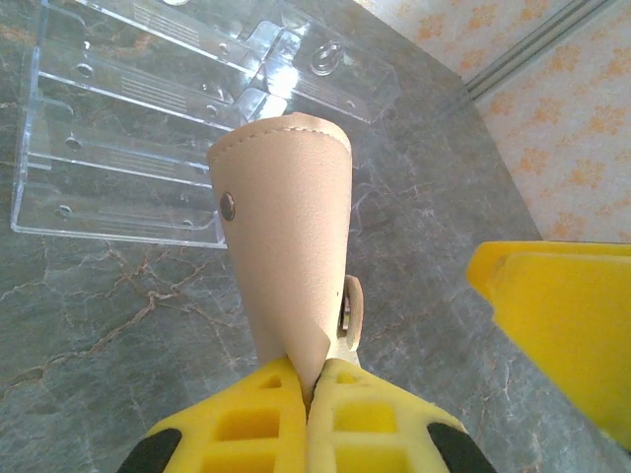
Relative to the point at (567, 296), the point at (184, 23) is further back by 4.4 inches.
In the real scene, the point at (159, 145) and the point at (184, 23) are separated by 2.4 inches, point to point.
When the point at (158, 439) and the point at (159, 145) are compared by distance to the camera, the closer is the point at (158, 439).
